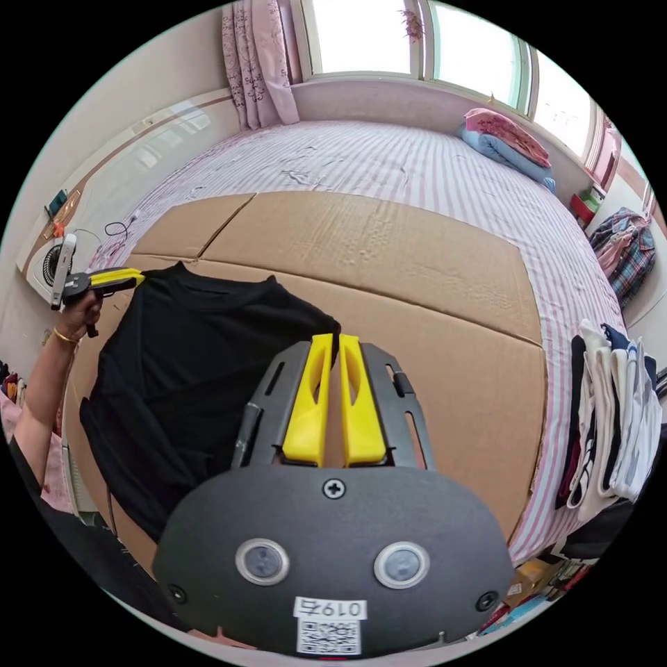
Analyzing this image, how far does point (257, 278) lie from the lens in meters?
0.331

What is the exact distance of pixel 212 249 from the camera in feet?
1.265

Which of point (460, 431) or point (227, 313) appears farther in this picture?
point (227, 313)

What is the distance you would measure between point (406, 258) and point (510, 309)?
0.220 m

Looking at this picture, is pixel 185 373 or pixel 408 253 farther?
pixel 408 253

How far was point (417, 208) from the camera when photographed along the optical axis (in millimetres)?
392

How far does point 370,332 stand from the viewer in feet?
0.895

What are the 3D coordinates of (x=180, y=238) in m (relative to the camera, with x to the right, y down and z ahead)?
(-0.474, -0.301, 0.435)

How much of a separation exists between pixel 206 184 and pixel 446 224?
42.35 inches

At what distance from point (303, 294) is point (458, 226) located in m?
0.401

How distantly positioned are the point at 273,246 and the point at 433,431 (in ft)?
1.383

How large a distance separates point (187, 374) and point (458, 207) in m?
0.750

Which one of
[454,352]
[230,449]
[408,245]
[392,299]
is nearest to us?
[230,449]

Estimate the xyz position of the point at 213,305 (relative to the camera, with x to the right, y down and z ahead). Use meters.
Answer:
(-0.218, -0.058, 0.305)

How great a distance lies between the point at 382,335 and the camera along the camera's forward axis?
0.270 m

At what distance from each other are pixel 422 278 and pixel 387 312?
9.8 cm

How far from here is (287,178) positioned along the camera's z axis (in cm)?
55.8

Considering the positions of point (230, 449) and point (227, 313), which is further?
point (227, 313)

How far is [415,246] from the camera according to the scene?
0.337m

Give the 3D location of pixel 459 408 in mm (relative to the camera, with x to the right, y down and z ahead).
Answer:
(164, 94, 220)

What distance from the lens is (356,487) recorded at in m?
0.044

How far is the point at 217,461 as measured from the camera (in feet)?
0.646

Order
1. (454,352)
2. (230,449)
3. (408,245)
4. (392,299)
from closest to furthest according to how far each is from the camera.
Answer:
(230,449) → (454,352) → (392,299) → (408,245)
